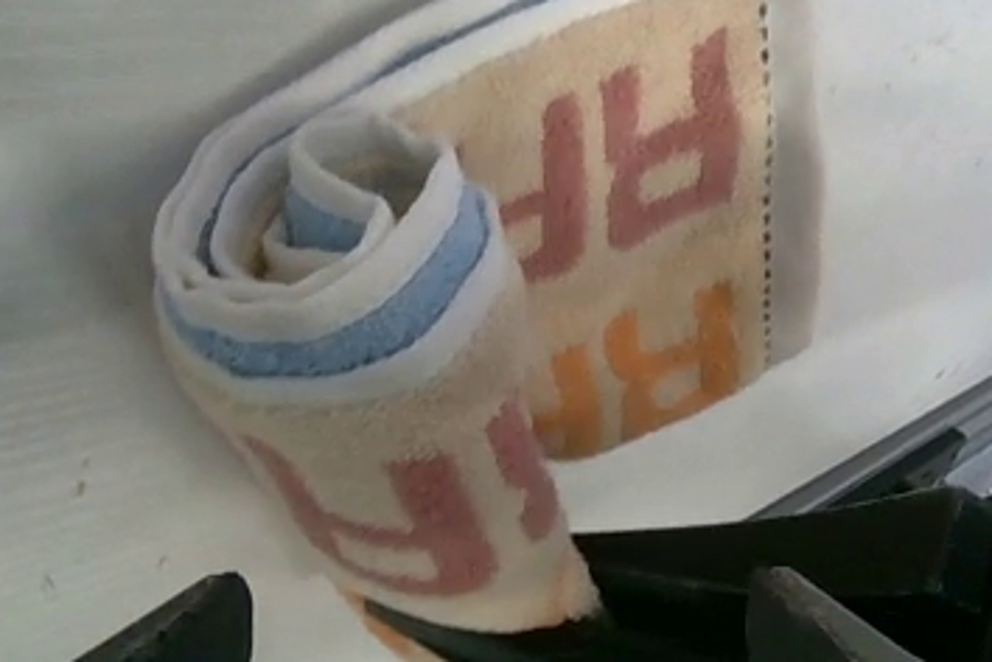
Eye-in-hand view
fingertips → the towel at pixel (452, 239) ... 4.8 cm
